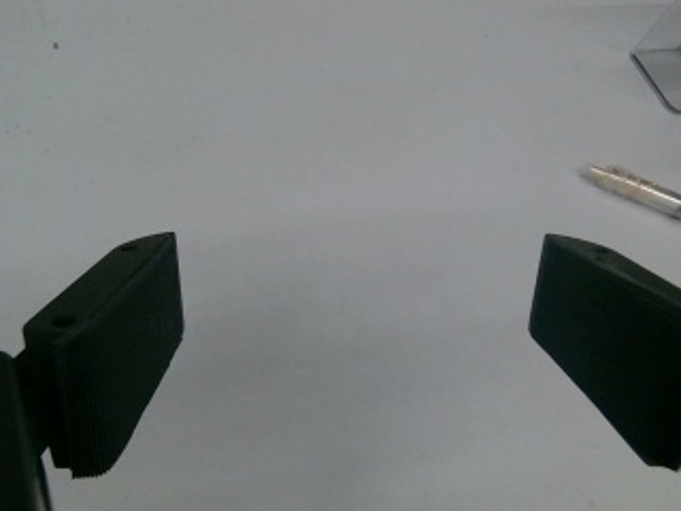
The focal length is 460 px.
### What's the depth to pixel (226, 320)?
0.195 m.

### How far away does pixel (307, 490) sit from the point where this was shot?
0.171 m.

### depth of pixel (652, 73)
0.319 m.

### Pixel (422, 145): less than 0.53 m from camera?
Yes.

